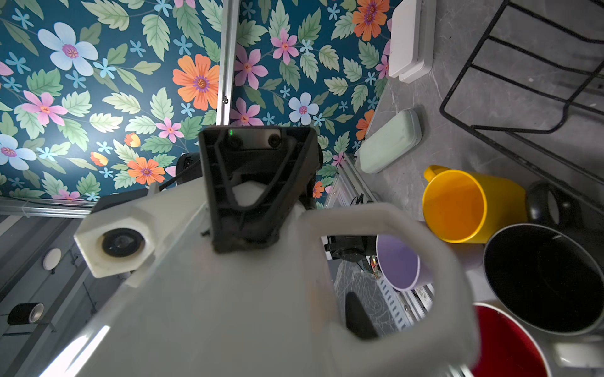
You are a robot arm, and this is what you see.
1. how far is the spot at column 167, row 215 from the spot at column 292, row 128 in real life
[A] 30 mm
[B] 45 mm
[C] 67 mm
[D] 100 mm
D
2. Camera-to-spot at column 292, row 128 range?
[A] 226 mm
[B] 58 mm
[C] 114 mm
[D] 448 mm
C
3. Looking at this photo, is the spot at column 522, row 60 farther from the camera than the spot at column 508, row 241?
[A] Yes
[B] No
A
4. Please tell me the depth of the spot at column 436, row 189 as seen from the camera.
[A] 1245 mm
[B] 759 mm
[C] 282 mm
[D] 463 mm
C
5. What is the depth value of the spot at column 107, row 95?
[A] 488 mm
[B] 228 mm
A
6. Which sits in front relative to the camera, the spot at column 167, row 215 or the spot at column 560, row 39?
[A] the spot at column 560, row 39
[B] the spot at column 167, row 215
B
